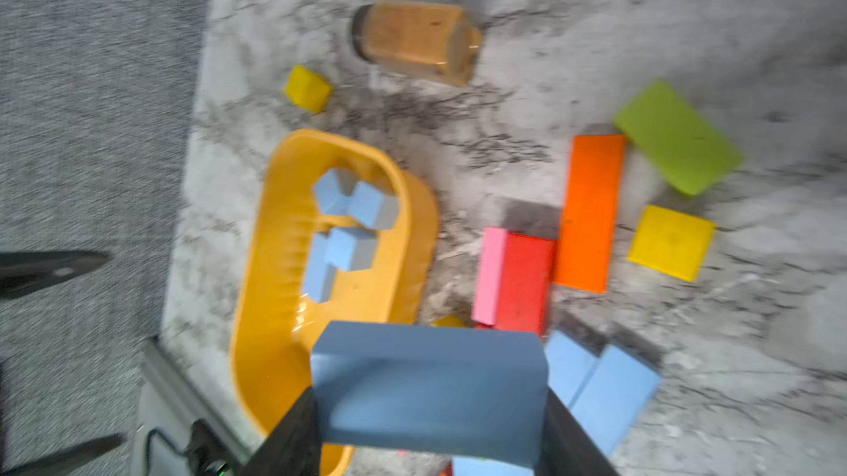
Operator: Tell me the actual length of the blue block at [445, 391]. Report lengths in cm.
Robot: 6.2 cm
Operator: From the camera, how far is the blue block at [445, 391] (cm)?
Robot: 8.6 cm
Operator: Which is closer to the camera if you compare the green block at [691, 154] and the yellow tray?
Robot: the green block
